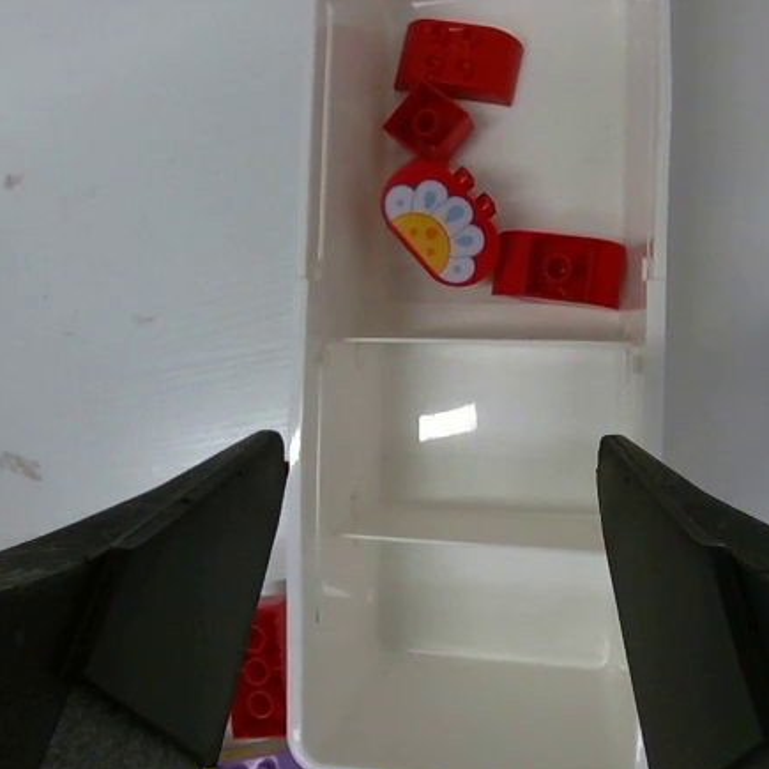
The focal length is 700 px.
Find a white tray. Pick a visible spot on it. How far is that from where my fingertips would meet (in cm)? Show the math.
Where the fingertips would meet: at (437, 450), depth ≈ 14.9 cm
White tray: at (458, 658), depth ≈ 35.6 cm
Ahead = object depth - fingertip depth = 35.6 - 14.9 = 20.7 cm
Right of the fingertips ≈ 0.3 cm
Down from the fingertips ≈ 13.4 cm
Total distance = √(ahead² + right² + down²) = √(20.7² + 0.3² + 13.4²) = 24.7 cm
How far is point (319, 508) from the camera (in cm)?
28.9
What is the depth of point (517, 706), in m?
0.317
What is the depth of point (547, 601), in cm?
35.0
